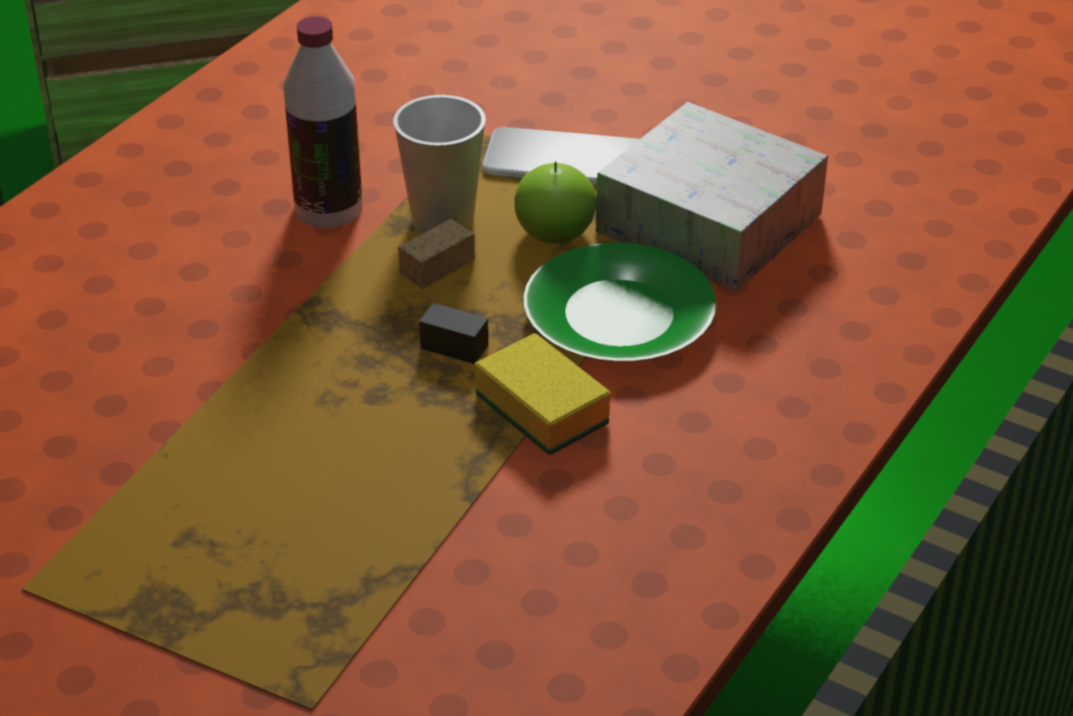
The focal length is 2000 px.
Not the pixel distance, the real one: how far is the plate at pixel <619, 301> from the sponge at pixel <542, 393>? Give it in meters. 0.17
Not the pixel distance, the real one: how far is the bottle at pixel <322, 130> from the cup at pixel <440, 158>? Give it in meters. 0.11
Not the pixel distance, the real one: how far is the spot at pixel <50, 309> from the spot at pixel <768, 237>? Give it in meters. 0.61
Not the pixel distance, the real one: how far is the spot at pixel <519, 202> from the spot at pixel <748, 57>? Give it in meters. 0.39
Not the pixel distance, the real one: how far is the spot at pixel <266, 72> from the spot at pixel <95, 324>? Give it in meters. 0.41
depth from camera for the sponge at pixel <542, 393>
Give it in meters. 1.54
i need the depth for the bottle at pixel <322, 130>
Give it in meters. 1.70
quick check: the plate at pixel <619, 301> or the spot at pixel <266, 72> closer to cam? plate at pixel <619, 301>
